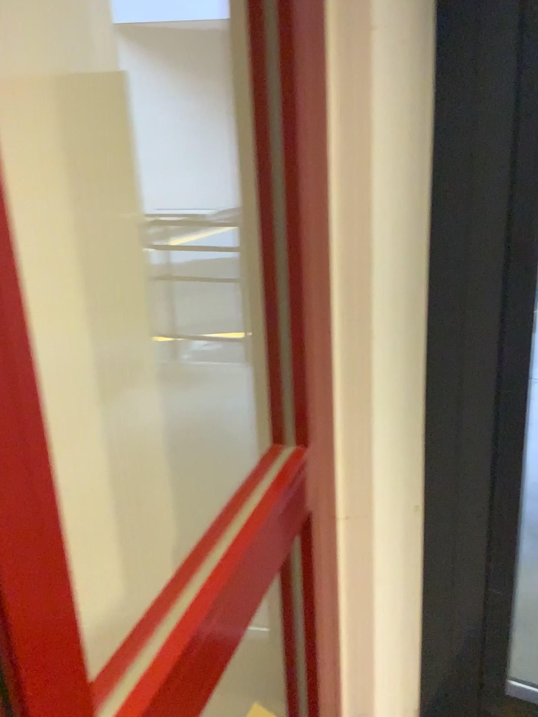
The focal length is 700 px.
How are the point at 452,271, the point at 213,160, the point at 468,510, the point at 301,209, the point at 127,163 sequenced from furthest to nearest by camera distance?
1. the point at 468,510
2. the point at 452,271
3. the point at 127,163
4. the point at 213,160
5. the point at 301,209

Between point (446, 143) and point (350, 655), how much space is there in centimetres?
92

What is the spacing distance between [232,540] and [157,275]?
1.60 ft

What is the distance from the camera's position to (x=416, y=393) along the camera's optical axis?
140 cm

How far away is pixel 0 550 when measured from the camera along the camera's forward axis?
0.37 metres

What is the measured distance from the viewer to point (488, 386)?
140 cm

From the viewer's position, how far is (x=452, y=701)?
1715mm

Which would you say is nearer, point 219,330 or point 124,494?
point 219,330

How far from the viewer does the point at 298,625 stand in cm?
103

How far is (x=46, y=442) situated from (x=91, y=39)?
70 centimetres

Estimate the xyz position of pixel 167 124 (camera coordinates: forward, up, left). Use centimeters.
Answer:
(98, 33, 14)

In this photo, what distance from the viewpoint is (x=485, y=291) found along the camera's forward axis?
1343mm

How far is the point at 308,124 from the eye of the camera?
0.81 meters

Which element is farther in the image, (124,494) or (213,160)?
(124,494)

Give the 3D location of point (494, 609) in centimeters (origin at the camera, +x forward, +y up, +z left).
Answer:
(157, -56, -50)

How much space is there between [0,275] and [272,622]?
946mm

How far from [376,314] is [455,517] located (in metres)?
0.71

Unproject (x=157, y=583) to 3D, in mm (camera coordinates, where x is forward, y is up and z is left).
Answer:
(1428, -455, 226)

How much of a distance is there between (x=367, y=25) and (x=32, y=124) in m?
0.60

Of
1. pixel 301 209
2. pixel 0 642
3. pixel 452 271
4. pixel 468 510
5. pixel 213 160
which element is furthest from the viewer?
pixel 468 510

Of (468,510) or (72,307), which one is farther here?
(468,510)

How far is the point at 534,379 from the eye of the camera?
3212 millimetres

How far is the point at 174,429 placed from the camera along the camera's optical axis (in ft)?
3.79
